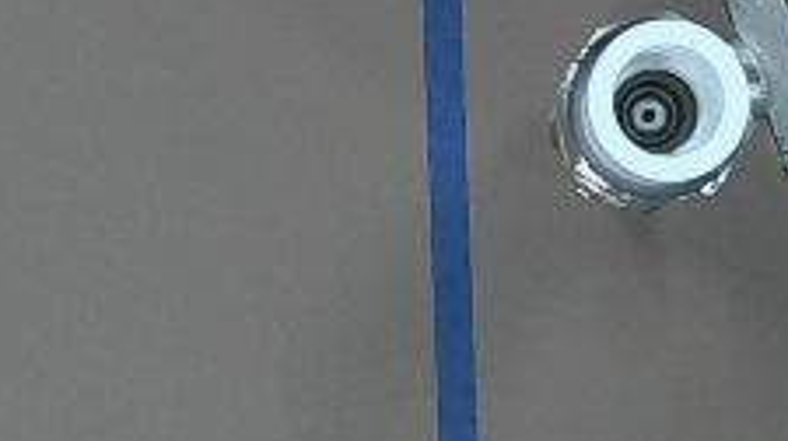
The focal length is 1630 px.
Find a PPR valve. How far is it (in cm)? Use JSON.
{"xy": [660, 110], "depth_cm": 34.5}
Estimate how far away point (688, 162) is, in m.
0.330
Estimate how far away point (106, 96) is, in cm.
41.6
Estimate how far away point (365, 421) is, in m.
0.418
